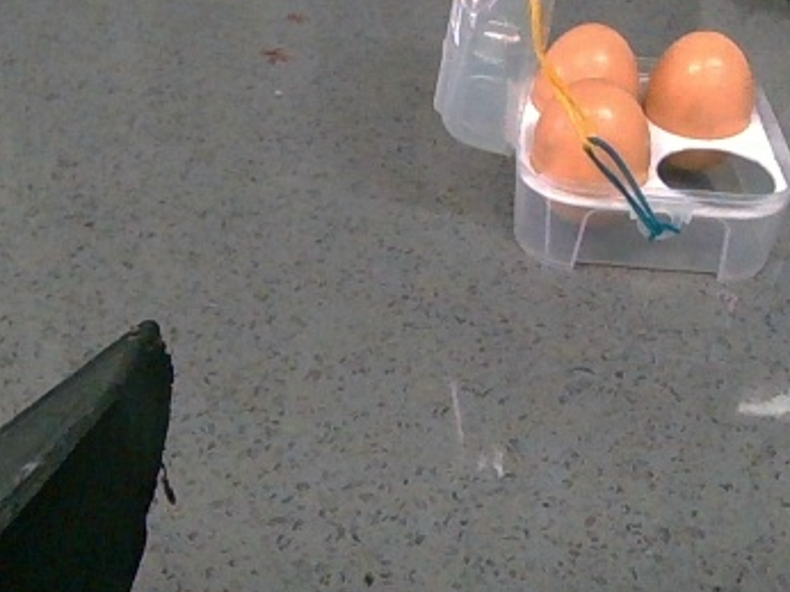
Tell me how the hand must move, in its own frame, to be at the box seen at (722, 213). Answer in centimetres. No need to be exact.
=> right: 8; down: 10; forward: 18
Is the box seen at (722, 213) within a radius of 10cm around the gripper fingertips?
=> no
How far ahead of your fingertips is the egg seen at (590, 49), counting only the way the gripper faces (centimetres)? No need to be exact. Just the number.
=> 24
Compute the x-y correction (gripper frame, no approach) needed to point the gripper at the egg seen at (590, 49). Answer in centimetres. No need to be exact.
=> right: 4; down: 7
